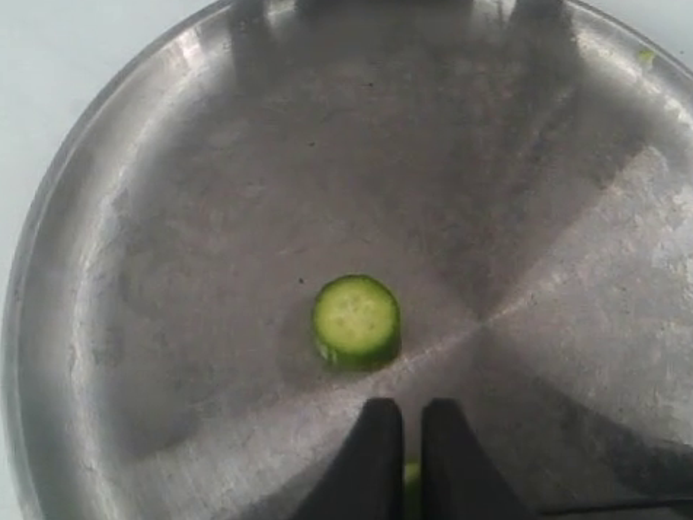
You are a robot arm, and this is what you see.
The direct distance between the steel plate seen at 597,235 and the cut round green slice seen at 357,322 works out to 9.9 cm.
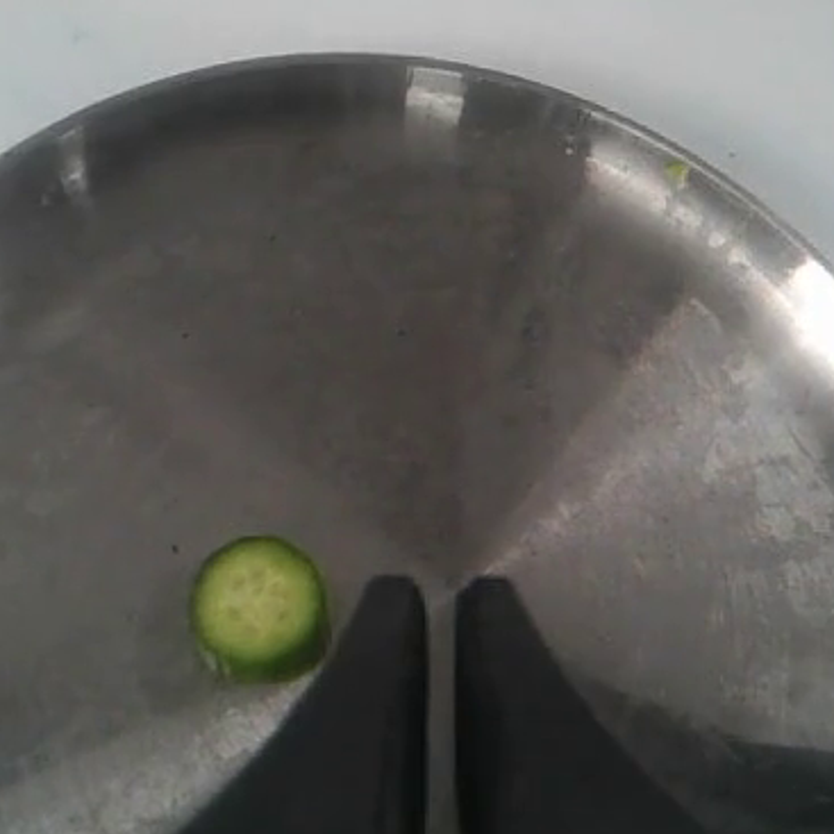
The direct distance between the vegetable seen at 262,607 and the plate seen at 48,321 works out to 7.6 cm.
